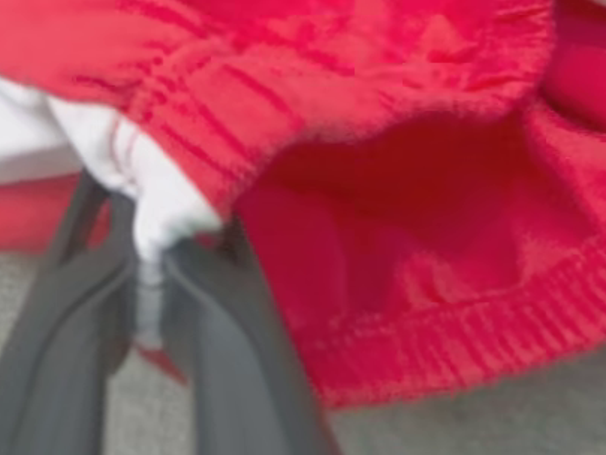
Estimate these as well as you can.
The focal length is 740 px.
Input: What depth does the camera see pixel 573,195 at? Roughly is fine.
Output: Approximately 0.15 m.
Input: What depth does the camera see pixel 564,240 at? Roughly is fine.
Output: It's 0.15 m away.
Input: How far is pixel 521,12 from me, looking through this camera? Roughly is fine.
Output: Estimated at 0.16 m.
